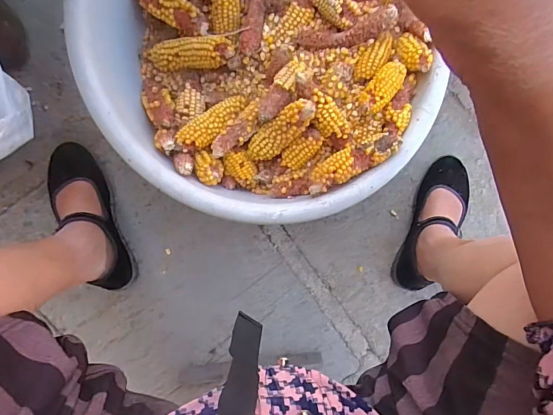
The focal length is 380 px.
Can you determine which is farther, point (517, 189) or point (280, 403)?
point (280, 403)

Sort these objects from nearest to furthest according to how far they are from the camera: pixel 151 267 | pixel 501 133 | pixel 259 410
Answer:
1. pixel 501 133
2. pixel 259 410
3. pixel 151 267

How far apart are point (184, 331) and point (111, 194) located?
262mm

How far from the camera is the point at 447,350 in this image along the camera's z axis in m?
0.310

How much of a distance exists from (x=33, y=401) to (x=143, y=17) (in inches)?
19.95

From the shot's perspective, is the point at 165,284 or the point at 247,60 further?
the point at 165,284

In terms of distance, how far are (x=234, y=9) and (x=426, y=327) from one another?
18.58 inches

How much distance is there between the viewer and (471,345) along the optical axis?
285 mm

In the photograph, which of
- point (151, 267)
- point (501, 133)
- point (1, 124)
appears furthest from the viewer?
point (151, 267)

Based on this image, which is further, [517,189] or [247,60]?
[247,60]

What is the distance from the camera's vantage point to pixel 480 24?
146mm

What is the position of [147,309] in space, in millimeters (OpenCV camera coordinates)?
(-221, 178, 662)

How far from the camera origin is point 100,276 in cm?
58.1

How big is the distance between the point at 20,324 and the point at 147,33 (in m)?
0.432

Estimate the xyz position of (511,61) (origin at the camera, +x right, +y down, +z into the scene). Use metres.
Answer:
(0.091, -0.056, 0.145)

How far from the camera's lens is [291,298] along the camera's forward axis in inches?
26.17

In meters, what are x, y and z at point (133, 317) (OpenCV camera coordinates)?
(-0.244, 0.189, 0.659)

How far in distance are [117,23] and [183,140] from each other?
0.179m

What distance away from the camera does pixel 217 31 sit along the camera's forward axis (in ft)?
1.798

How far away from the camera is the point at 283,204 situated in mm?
509

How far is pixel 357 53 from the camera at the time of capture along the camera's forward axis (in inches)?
21.22

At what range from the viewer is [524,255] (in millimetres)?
197

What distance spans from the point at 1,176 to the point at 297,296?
0.536m
